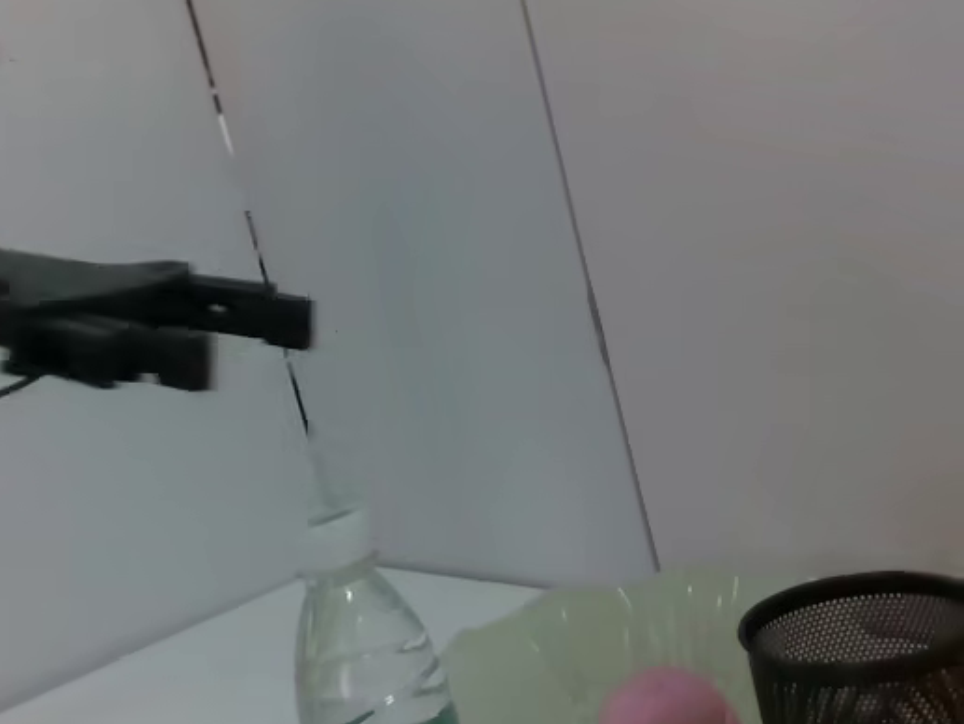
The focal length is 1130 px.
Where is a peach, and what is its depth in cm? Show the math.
Pixel: (670, 715)
Edges: (598, 718), (730, 703)
Size in the image = √((730 − 598)² + (718 − 703)²) = 133 px
True size ≈ 5.9 cm
Depth = focal length × true size / size in the image = 1130 × 5.9 / 133 = 50.1 cm
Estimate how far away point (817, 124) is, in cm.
55.9
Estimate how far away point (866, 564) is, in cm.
60.9
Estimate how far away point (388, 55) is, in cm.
80.3
